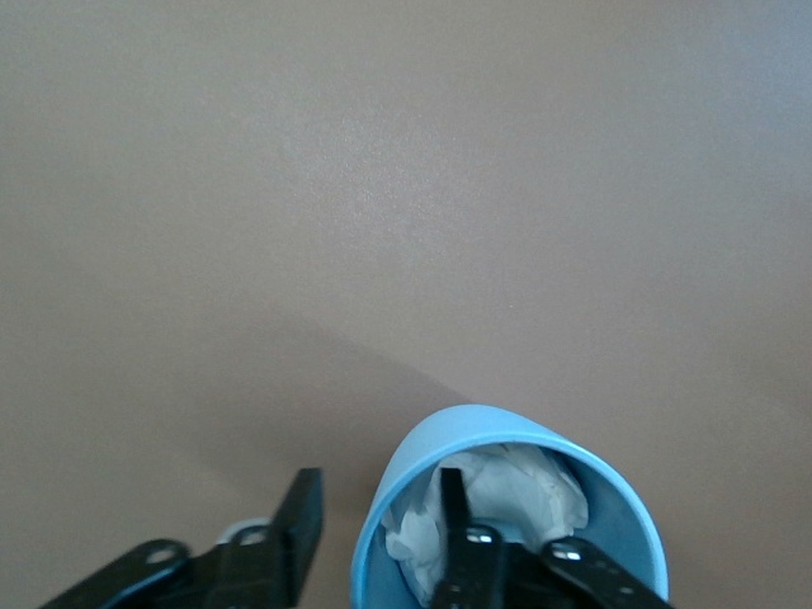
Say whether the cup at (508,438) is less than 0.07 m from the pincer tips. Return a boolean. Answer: true
